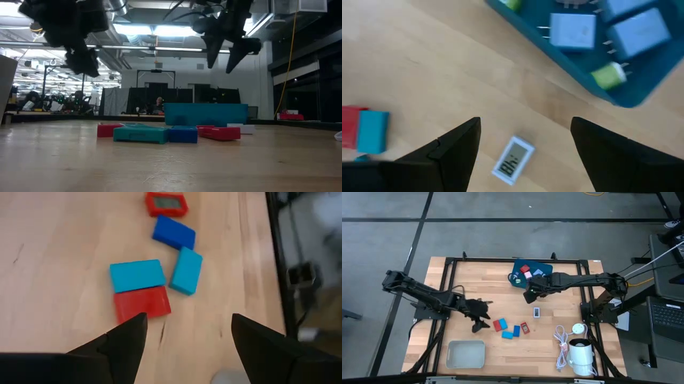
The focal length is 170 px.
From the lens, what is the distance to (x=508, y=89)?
25.5 cm

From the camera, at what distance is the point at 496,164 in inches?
10.09

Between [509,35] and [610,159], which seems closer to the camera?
[610,159]

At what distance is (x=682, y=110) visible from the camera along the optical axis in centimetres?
23.8

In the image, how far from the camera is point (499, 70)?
256 mm

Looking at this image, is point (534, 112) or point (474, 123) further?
point (534, 112)

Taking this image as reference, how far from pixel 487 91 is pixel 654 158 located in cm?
21.8

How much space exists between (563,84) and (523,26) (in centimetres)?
10.0

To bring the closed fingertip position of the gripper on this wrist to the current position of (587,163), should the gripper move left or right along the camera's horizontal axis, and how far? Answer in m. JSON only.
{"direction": "right", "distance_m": 0.028}

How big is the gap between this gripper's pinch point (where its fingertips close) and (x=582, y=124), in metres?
0.032

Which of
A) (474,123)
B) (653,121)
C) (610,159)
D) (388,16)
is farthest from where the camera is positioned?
(388,16)

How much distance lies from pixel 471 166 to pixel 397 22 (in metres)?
0.279

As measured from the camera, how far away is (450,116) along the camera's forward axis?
262 mm

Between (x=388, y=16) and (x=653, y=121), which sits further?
(x=388, y=16)

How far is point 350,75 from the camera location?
0.894ft

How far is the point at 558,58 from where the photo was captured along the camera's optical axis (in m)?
0.211

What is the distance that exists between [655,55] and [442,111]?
0.312 m

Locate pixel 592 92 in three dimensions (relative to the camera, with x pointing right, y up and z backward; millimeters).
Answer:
(107, 3, -231)

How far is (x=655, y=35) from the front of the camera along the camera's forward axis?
8.42 inches

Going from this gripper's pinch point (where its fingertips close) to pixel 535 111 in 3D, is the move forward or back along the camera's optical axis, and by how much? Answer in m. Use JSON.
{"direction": "forward", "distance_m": 0.144}

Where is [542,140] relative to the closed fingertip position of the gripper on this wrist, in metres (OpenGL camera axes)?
(0.033, -0.048, -0.143)

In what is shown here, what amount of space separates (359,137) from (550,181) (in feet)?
0.951

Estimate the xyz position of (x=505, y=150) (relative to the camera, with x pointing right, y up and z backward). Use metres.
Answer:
(-0.010, -0.082, -0.253)

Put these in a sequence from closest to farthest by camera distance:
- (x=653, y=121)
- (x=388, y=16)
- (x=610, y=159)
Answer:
(x=610, y=159), (x=653, y=121), (x=388, y=16)

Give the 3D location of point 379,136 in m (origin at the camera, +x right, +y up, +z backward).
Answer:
(-0.197, -0.063, -0.254)

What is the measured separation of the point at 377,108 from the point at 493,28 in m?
0.220

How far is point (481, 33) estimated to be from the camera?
25.8 cm
